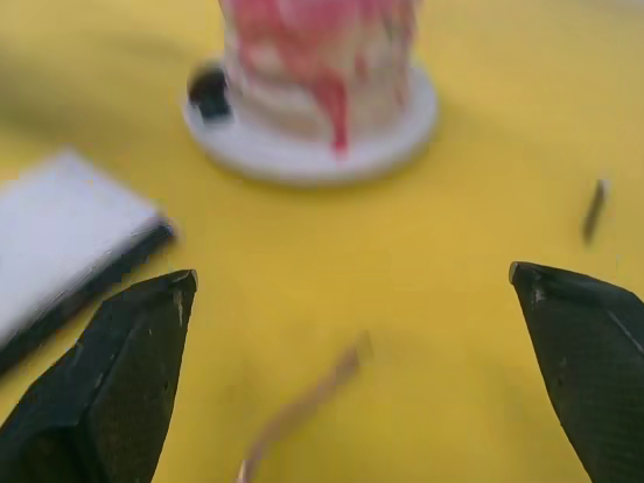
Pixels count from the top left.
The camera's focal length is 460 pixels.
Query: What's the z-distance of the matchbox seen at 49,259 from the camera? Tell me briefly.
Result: Looking through the camera, the matchbox seen at 49,259 is about 15.6 centimeters away.
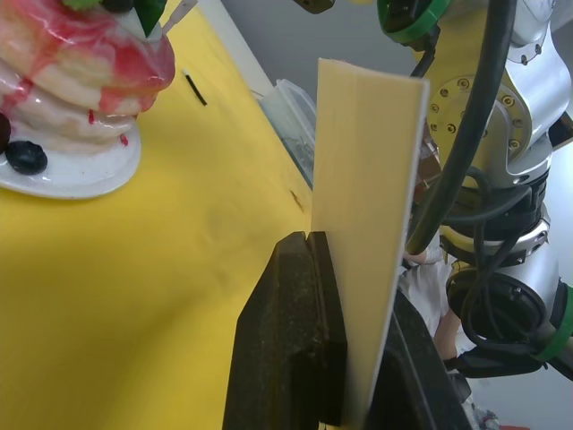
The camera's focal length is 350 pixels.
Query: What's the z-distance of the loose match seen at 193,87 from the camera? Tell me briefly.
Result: Looking through the camera, the loose match seen at 193,87 is about 33.2 centimeters away.
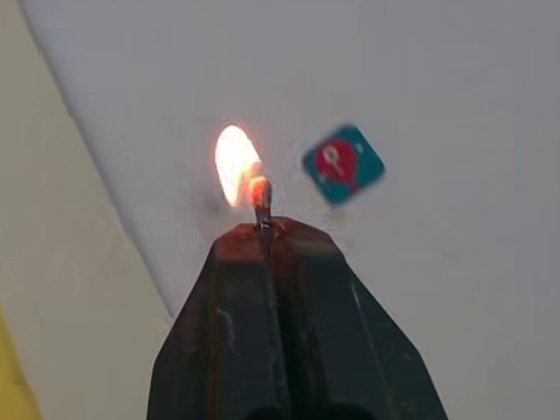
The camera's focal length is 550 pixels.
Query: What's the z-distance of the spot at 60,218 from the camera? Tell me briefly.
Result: Looking through the camera, the spot at 60,218 is about 54.8 centimeters away.
